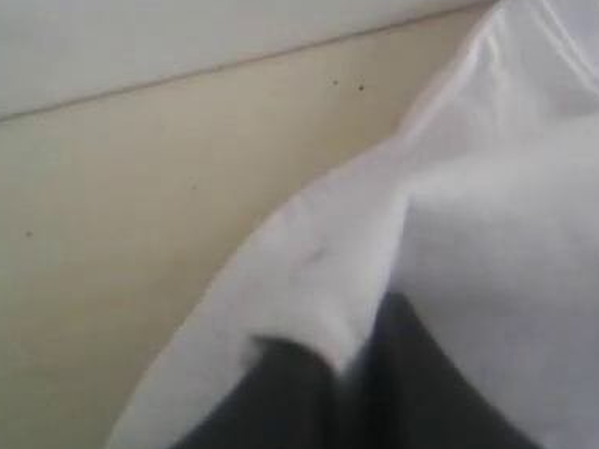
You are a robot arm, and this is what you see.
Between the point at [152, 129] and the point at [279, 16], how far is it?
(a) 2 inches
(b) 1 inch
Answer:
a
distance from camera to the point at [279, 16]?
(a) 9 inches
(b) 13 inches
Answer:
a
Which object, the point at [313, 113] or the point at [2, 46], has more distance to the camera?
(a) the point at [2, 46]
(b) the point at [313, 113]
Answer:
b
